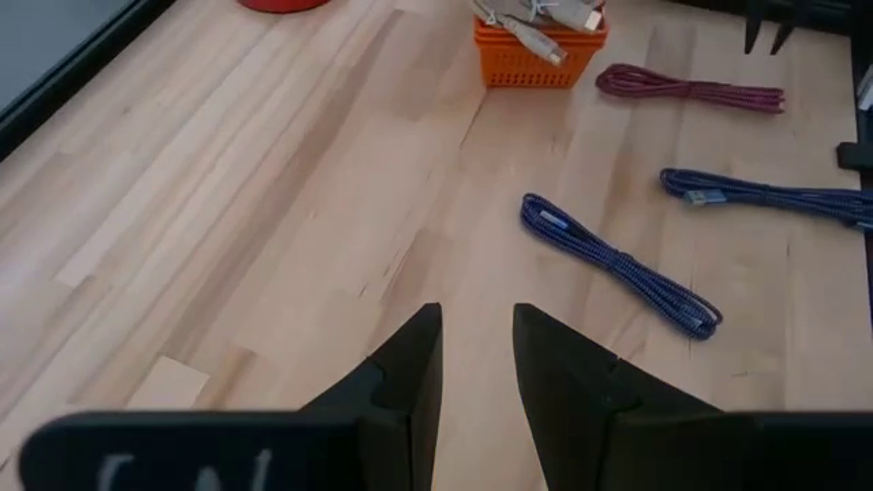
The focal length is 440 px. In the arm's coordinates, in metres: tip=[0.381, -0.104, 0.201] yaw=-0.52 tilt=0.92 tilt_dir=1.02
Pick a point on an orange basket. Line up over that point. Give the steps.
Orange basket: pixel (513, 67)
Where the gripper would land: (447, 450)
Offset right in the image ≈ 0.061 m
Offset up in the image ≈ 0.316 m
Image right, in the arm's axes = (cos(yaw), sin(yaw)) = (cos(-0.52), sin(-0.52)) = (0.868, -0.497)
Image up, in the arm's axes = (-sin(yaw), cos(yaw)) = (0.497, 0.868)
Move = offset right · image right + offset up · image up = 0.061 · (0.868, -0.497) + 0.316 · (0.497, 0.868) = (0.210, 0.244) m
New position = tip + move = (0.381, -0.104) + (0.210, 0.244) = (0.591, 0.140) m
Distance to move = √(0.210² + 0.244²) = 0.322 m
Lined up before moving (within 0.02 m)? 0.322 ≥ 0.02, so no
